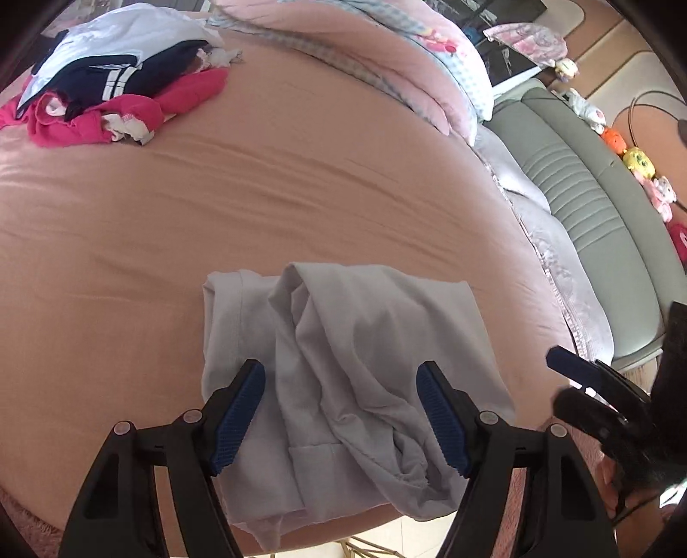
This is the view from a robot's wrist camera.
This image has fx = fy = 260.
Operator: Next: depth of point column 489, row 196 minus depth of point column 196, row 352.
Robot: 44.5 cm
Operator: From where this photo was taken, how far away is point column 375, row 86?
Robot: 59.4 cm
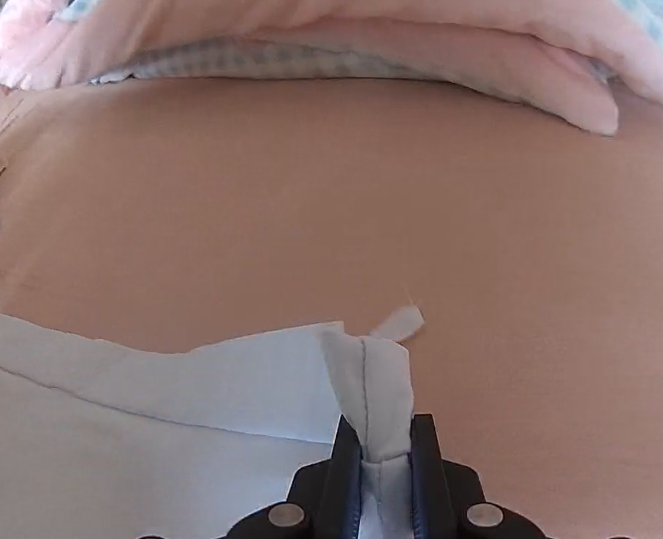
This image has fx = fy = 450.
Operator: Next: depth of point column 542, row 311 minus depth of point column 368, row 457.
Robot: 11.0 cm
Operator: From where this photo was taken, how far away is point column 400, row 148?
Robot: 33.3 cm
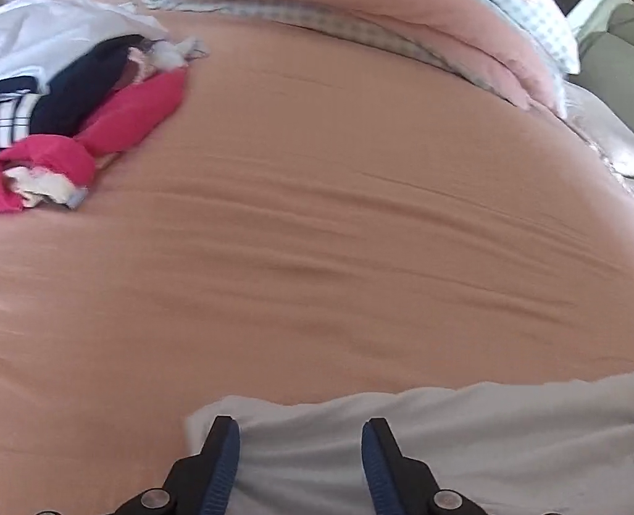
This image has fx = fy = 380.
Operator: Next: depth of point column 225, row 21 minus depth of point column 475, row 175.
Robot: 27.7 cm
Operator: From where this photo was taken, how far away is point column 307, row 89?
Robot: 40.6 cm
